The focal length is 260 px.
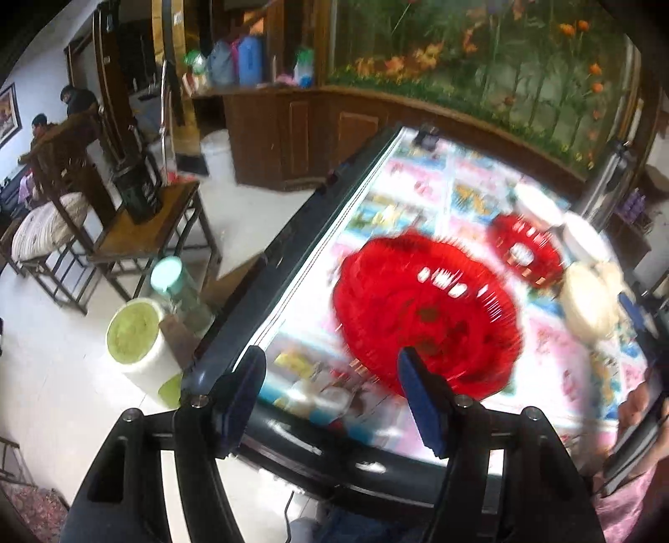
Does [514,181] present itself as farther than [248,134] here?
No

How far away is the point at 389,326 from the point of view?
257 mm

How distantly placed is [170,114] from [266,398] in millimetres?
2196

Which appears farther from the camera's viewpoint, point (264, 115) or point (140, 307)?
point (264, 115)

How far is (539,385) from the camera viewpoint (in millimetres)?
218

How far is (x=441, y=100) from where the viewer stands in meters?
1.022

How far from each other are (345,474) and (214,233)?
4.898ft

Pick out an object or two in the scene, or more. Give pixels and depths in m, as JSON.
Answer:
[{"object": "large red scalloped plate", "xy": [427, 318], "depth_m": 0.268}, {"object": "chair", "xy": [138, 234], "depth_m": 0.722}, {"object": "green-lidded bucket", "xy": [134, 334], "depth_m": 0.627}]

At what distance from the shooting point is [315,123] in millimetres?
1328

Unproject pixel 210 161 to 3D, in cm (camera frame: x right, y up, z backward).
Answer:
(-90.0, 91.0, -161.5)

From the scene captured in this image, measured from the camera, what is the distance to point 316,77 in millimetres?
1099

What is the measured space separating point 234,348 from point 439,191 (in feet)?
1.446

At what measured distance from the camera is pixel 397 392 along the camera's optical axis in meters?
0.199

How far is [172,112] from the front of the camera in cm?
140.3

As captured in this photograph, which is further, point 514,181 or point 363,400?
point 514,181

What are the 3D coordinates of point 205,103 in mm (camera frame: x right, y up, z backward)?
(-938, 1344, -1409)

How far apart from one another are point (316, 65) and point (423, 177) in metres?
1.161

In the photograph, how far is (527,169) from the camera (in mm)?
1012
